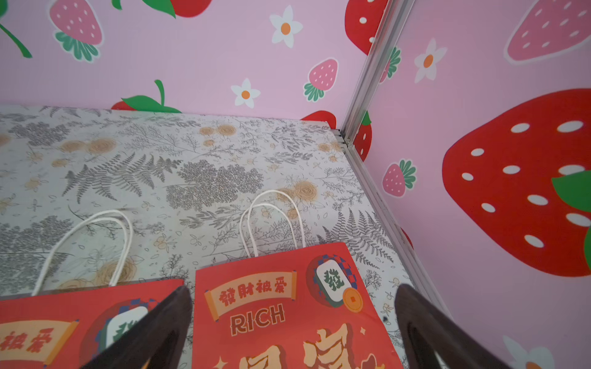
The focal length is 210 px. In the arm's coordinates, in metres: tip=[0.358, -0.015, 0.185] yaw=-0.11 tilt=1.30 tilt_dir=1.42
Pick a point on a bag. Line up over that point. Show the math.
Bag: at (286, 311)
Where the gripper would land: (266, 367)
Gap right in the image ~ 0.018 m
Gap up in the image ~ 0.047 m
Image right, in the arm's axes = (cos(yaw), sin(yaw)) = (cos(-0.11), sin(-0.11)) = (0.994, -0.110)
Image up, in the arm's axes = (-sin(yaw), cos(yaw)) = (0.110, 0.994)
Move = gap right * image right + gap up * image up = 0.018 * (0.994, -0.110) + 0.047 * (0.110, 0.994) = (0.023, 0.045) m
Goal = tip + move = (0.358, -0.015) + (0.023, 0.045) = (0.381, 0.030) m
Distance to move = sqrt(0.023**2 + 0.045**2) = 0.051 m
Lined up before moving (within 0.02 m)? 0.051 >= 0.02, so no
